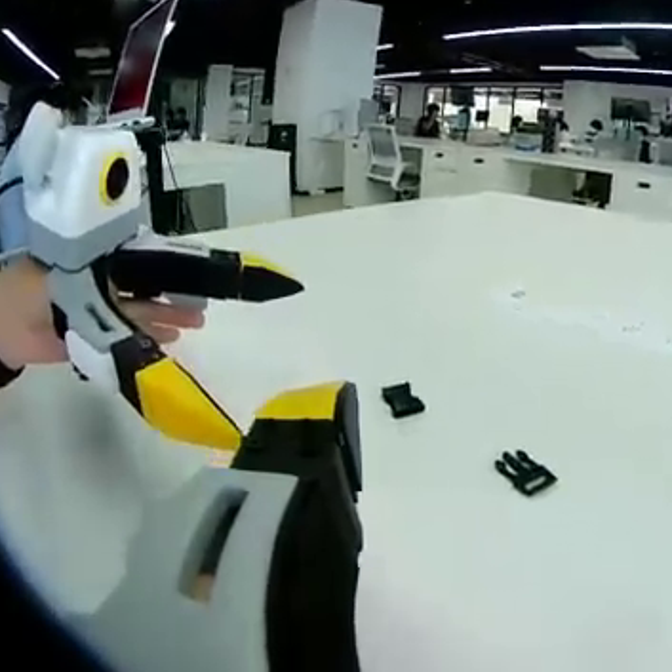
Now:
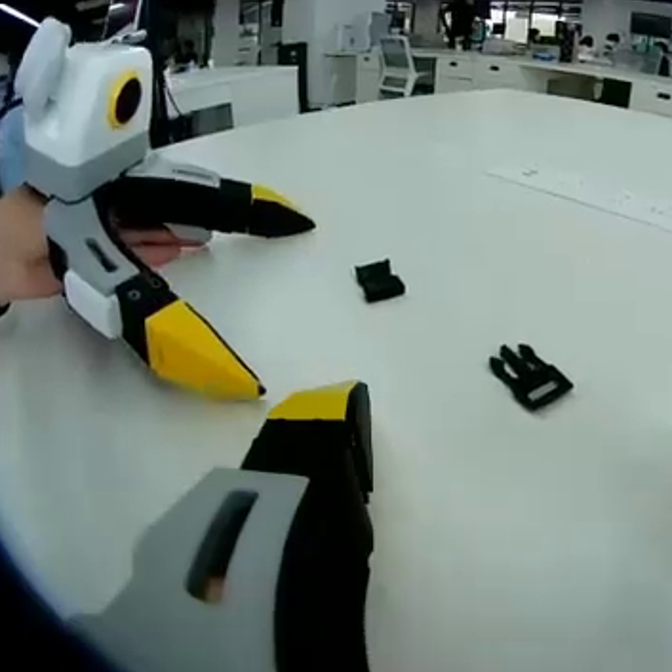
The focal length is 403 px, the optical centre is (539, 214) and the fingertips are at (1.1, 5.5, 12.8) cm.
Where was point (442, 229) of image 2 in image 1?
[443, 353]
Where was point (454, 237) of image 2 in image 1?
[454, 360]
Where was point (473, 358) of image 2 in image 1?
[480, 460]
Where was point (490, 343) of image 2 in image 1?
[495, 450]
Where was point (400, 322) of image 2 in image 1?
[421, 433]
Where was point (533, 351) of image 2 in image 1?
[528, 455]
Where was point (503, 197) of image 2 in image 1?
[493, 321]
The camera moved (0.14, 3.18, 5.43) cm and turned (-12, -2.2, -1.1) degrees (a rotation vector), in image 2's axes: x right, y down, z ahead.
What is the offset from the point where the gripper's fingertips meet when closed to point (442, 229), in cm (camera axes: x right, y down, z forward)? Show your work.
Same point in image 1: (443, 353)
Lens distortion: too large to triangulate
Estimated depth ≈ 25.1 cm
Right of the camera ≈ -6.2 cm
Down from the camera ≈ 0.9 cm
From the fingertips = (right, down, depth) - fingertips = (-6.2, 0.9, 25.1) - (1.1, 5.5, 12.8) = (-7.3, -4.6, 12.3) cm
If I closed now, would that point be between the fingertips? no
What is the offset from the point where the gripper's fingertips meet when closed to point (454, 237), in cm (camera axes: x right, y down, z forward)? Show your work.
Same point in image 1: (454, 360)
Lens distortion: too large to triangulate
Estimated depth ≈ 24.2 cm
Right of the camera = (x - centre x) × depth / focal length = (454 - 539) × 24.2 / 403 = -5.1 cm
Down from the camera = (y - centre y) × depth / focal length = (237 - 214) × 24.2 / 403 = 1.4 cm
From the fingertips = (right, down, depth) - fingertips = (-5.1, 1.4, 24.2) - (1.1, 5.5, 12.8) = (-6.2, -4.1, 11.4) cm
If I closed now, would that point be between the fingertips? no
